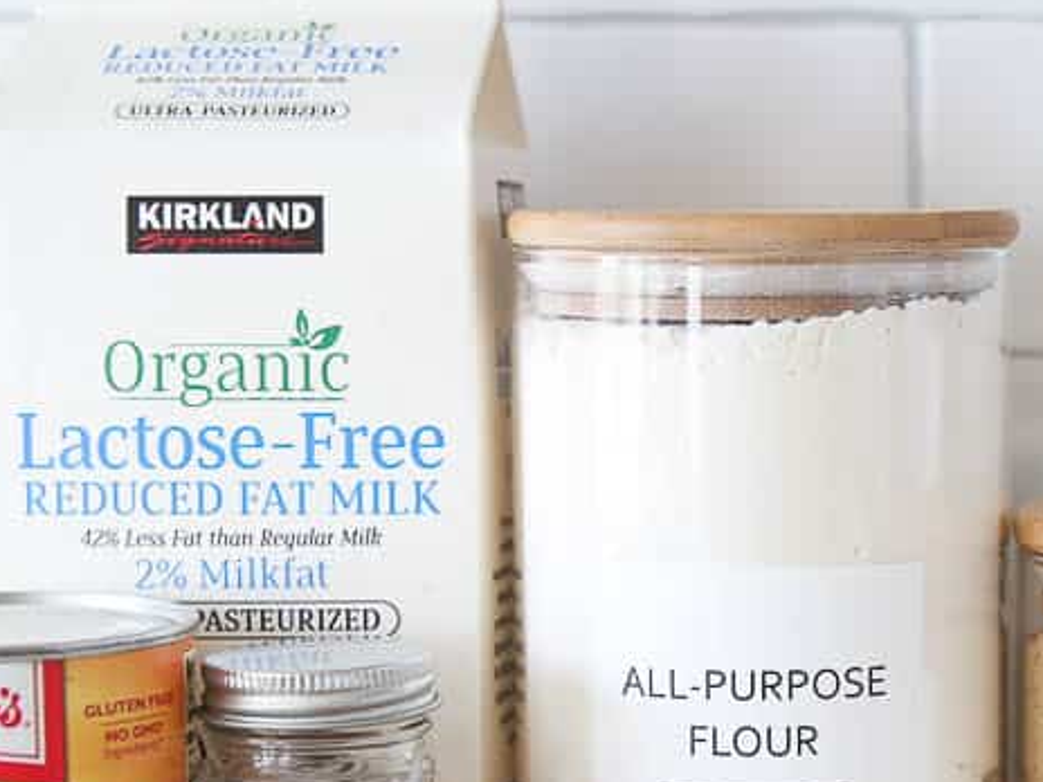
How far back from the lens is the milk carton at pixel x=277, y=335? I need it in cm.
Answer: 81.9 cm
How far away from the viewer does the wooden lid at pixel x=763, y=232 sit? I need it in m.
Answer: 0.792 m
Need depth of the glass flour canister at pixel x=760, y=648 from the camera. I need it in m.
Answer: 0.807 m
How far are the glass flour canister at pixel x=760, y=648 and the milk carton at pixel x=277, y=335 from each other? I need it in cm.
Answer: 11.0 cm
